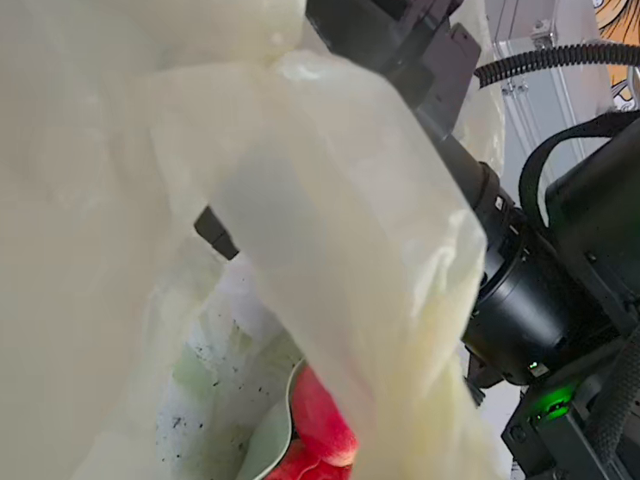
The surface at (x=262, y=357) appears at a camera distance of 0.39 meters.
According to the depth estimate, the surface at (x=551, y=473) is 0.20 meters from the camera.
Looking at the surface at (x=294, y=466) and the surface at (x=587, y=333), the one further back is the surface at (x=294, y=466).
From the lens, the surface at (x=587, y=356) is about 0.21 meters away.
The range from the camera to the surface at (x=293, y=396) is 0.32 meters.
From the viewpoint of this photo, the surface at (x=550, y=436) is 0.20 meters away.
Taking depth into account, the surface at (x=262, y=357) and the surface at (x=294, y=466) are 0.09 meters apart.
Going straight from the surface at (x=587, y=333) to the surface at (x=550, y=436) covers 0.05 meters.
